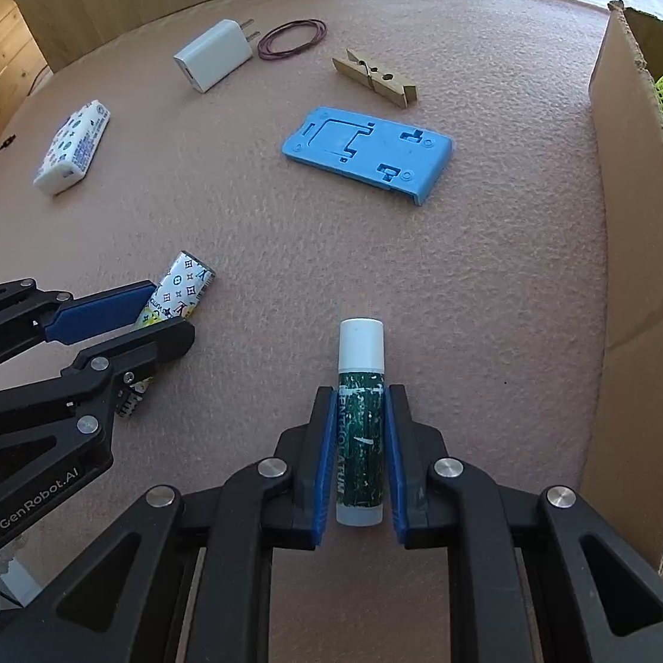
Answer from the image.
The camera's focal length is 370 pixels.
- Dragging the cardboard box near (653, 417) to the right in the image: toward the centre or away from the centre?
- away from the centre
- Turning the image 90 degrees counterclockwise, in which half would the cardboard box near (653, 417) land, top or bottom?
- top
